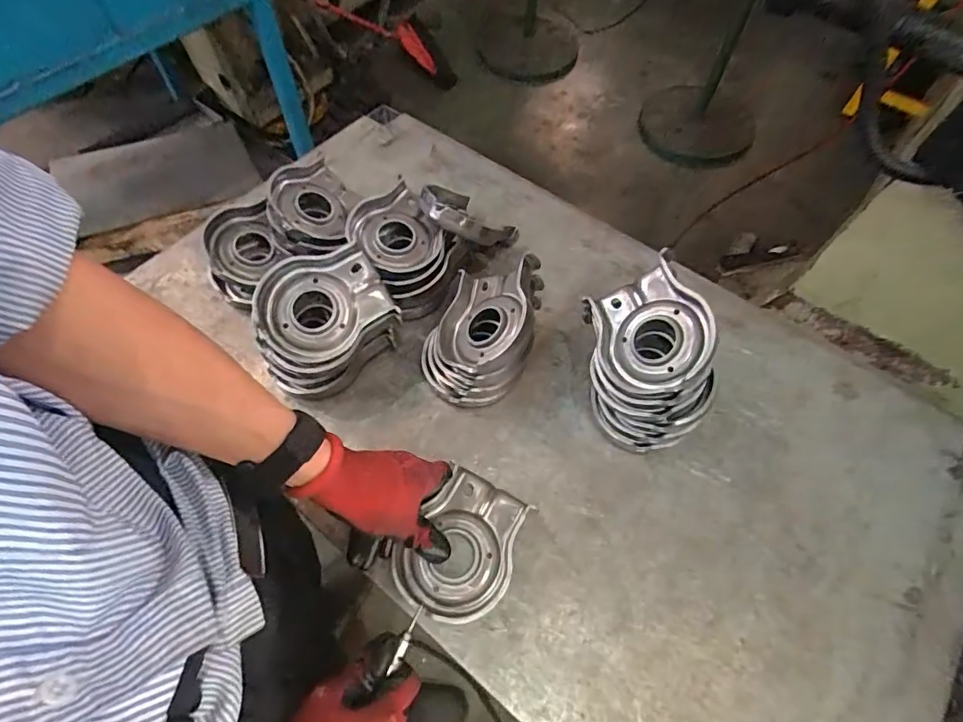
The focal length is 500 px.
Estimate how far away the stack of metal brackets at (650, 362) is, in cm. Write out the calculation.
Opposite edges: (660, 251), (676, 444)
Actual size ~ 19.1 cm
Apparent size = sqrt((676 - 660)**2 + (444 - 251)**2) = 194 px
Distance = focal length * actual size / apparent size = 500 * 19.1 / 194 = 49.2 cm
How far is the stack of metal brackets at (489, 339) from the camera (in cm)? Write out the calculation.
Opposite edges: (532, 253), (454, 406)
Actual size ~ 18.0 cm
Apparent size = sqrt((532 - 454)**2 + (406 - 253)**2) = 172 px
Distance = focal length * actual size / apparent size = 500 * 18.0 / 172 = 52.3 cm
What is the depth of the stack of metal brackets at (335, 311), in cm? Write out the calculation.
Opposite edges: (261, 355), (383, 282)
Actual size ~ 14.8 cm
Apparent size = sqrt((383 - 261)**2 + (355 - 282)**2) = 142 px
Distance = focal length * actual size / apparent size = 500 * 14.8 / 142 = 52.1 cm
